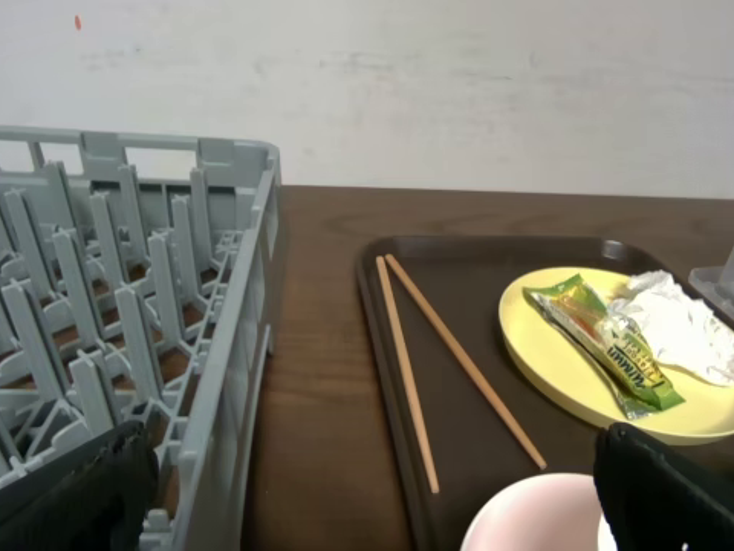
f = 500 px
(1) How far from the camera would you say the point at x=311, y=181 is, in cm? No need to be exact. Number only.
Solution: 60
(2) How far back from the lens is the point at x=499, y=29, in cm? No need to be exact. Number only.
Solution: 53
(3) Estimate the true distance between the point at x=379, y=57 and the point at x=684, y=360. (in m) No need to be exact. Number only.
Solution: 0.41
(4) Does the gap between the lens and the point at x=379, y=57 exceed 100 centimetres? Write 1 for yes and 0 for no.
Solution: 0
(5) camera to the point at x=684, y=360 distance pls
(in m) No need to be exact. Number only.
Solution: 0.35
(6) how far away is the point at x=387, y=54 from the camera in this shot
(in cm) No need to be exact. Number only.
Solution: 53
